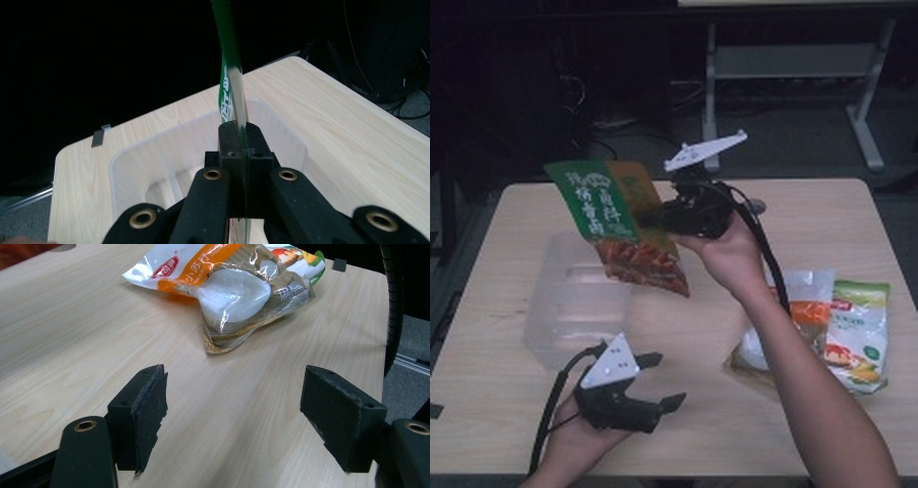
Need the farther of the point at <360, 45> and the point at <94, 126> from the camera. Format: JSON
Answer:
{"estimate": "point at <360, 45>"}
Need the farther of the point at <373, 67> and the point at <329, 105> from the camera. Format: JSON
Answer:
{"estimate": "point at <373, 67>"}
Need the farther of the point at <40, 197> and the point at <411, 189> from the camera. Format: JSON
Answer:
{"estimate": "point at <40, 197>"}
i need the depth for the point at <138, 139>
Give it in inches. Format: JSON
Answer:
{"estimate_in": 17.5}
